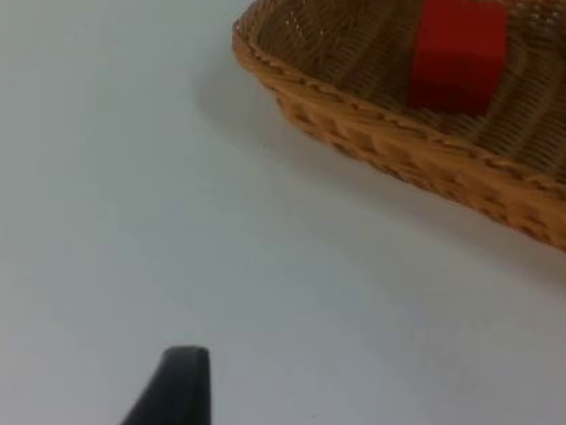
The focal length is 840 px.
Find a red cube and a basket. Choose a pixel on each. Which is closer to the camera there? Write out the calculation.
Red cube: at (458, 65), depth ~ 48.9 cm
Basket: at (327, 37), depth ~ 55.9 cm
Depths: 48.9 < 55.9
Answer: red cube
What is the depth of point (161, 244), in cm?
47.7
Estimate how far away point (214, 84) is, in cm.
55.9
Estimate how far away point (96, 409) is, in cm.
41.5
